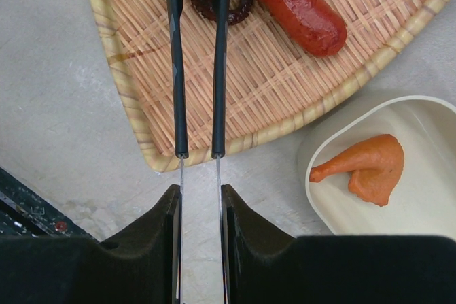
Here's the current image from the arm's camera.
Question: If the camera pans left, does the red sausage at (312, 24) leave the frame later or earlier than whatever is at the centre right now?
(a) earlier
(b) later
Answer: a

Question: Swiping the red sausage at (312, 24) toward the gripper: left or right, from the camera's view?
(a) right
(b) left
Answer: b

